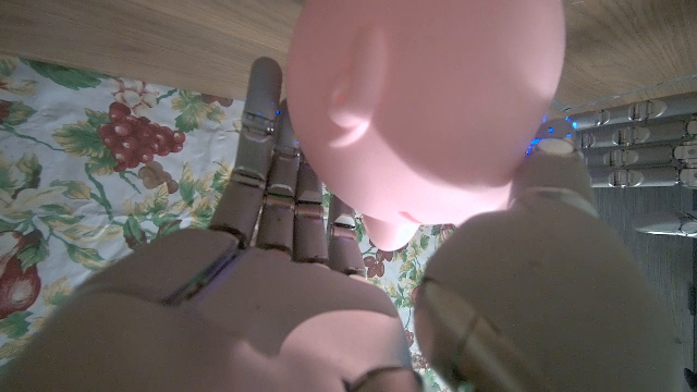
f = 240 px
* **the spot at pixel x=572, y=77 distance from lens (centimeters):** 34.5
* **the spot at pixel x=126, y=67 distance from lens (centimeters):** 29.9
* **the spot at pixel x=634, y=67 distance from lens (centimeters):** 32.5
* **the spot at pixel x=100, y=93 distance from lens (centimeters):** 31.7
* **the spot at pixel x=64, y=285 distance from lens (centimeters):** 30.2
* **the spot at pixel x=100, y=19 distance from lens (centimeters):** 22.3
